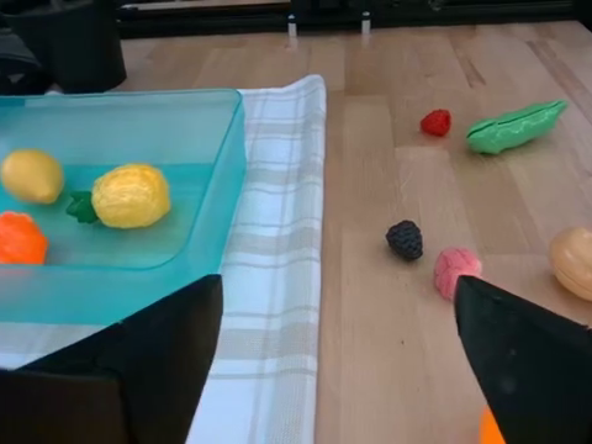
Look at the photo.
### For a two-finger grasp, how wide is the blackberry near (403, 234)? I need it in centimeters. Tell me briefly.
Somewhere near 2.2 cm.

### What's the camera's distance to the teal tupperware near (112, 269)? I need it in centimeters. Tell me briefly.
About 19.6 cm.

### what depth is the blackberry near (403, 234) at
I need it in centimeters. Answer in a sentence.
It's about 26.5 cm away.

